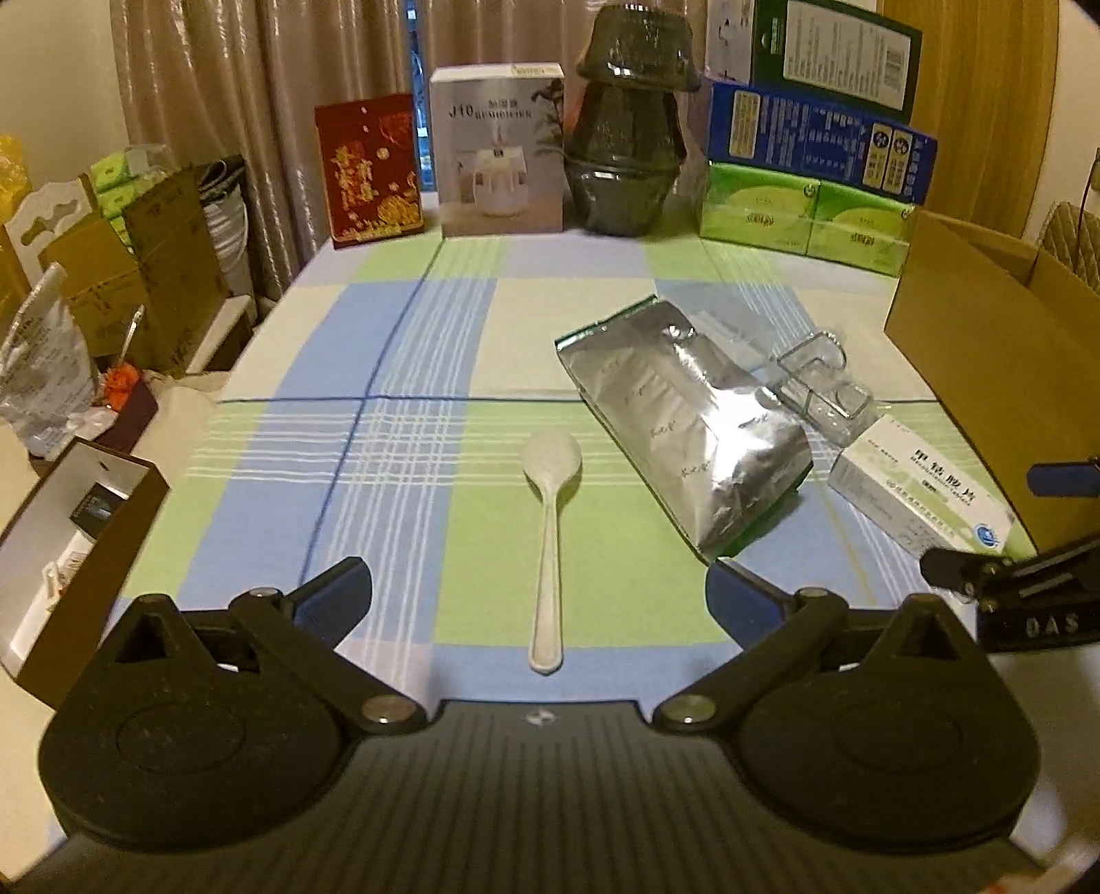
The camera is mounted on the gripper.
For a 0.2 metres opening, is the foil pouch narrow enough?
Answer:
yep
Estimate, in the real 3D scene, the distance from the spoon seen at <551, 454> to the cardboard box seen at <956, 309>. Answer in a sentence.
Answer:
Going straight from the spoon seen at <551, 454> to the cardboard box seen at <956, 309> covers 0.339 metres.
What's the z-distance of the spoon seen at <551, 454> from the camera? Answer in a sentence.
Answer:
The spoon seen at <551, 454> has a depth from the camera of 0.294 metres.
